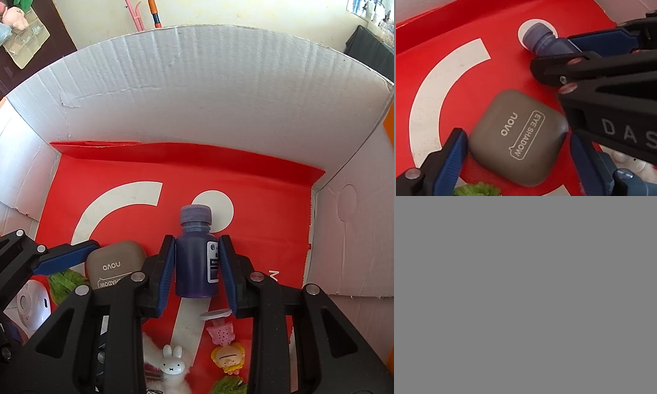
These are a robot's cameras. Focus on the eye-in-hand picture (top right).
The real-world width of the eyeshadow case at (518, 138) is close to 0.046m.
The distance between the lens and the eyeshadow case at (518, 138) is 0.108m.
